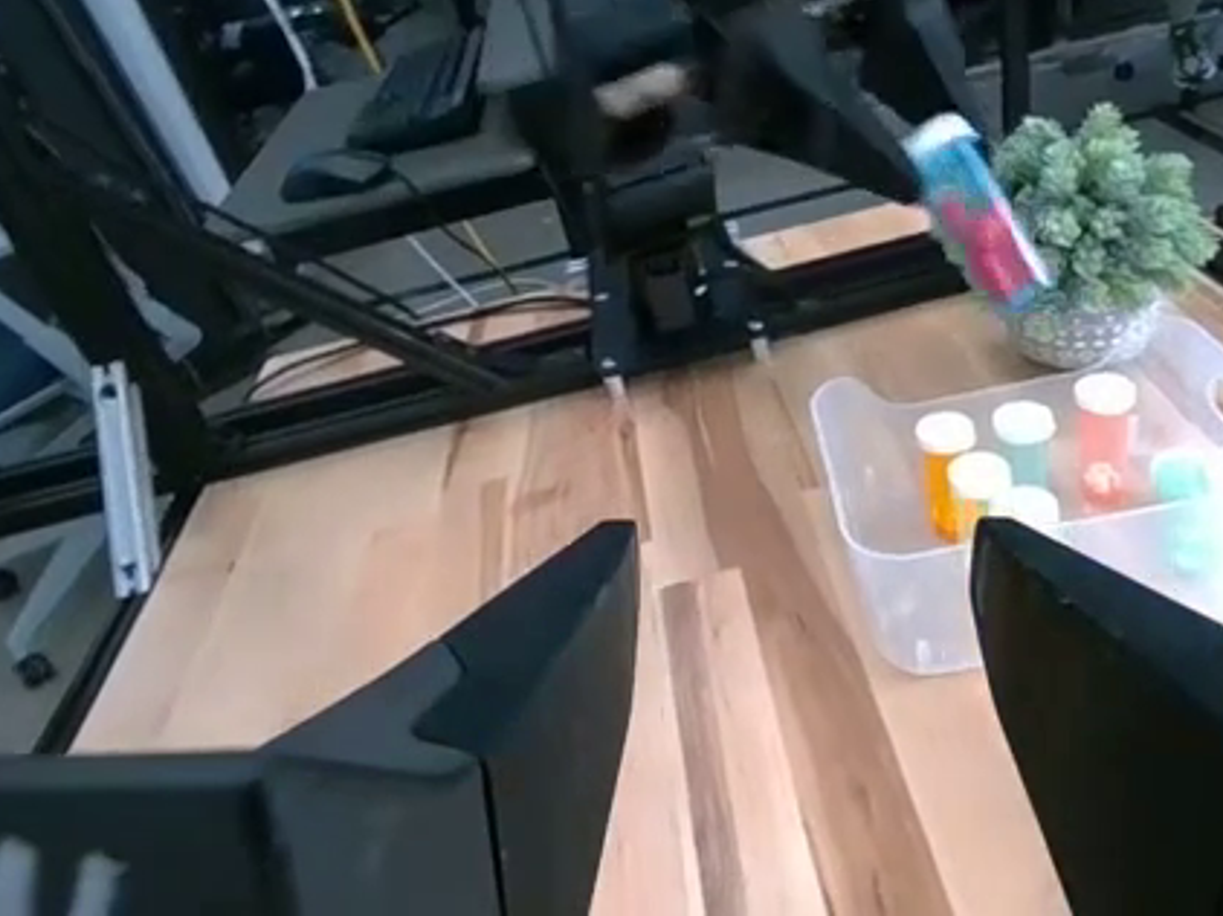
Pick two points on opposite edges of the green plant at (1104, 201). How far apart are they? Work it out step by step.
True span ≈ 10.8 cm
Endpoints: (1080, 129), (1140, 305)
Apparent span = √((1140 − 1080)² + (305 − 129)²) = 186 px
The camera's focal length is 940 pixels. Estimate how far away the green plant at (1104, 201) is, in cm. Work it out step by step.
Depth = focal length × true span ÷ apparent span = 940 × 10.8 ÷ 186 = 54.6 cm
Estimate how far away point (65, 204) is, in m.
0.549
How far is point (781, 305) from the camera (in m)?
0.683
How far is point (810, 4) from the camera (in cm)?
30.2
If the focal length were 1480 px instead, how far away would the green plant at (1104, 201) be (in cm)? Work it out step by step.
Depth = focal length × true span ÷ apparent span = 1480 × 10.8 ÷ 186 = 85.9 cm
